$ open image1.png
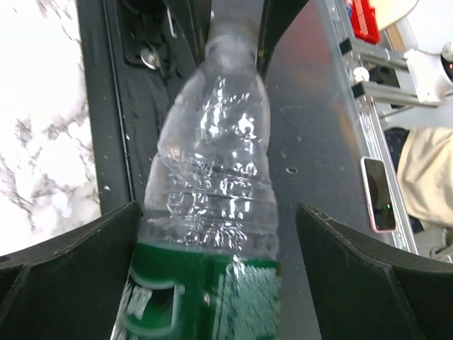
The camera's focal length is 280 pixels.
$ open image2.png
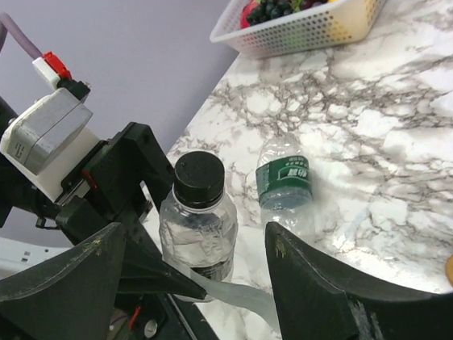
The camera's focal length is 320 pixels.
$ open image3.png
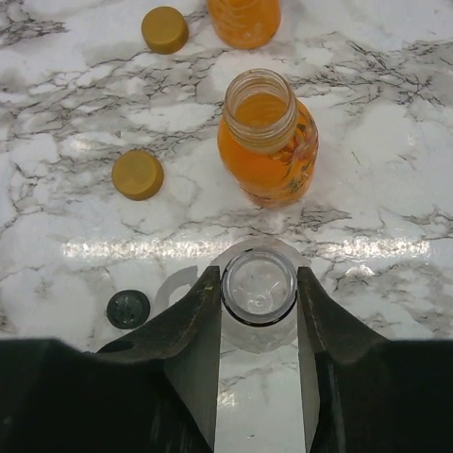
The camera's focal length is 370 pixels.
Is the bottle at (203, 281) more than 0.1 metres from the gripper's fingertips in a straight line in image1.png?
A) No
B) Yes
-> A
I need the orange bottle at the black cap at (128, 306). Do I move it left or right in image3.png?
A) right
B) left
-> B
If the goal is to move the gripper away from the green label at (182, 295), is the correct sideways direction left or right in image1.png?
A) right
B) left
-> A
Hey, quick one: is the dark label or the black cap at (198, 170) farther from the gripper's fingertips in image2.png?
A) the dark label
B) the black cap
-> A
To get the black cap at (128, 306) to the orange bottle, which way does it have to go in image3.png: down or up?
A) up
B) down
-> A
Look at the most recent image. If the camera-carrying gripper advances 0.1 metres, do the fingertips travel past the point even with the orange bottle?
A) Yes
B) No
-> B
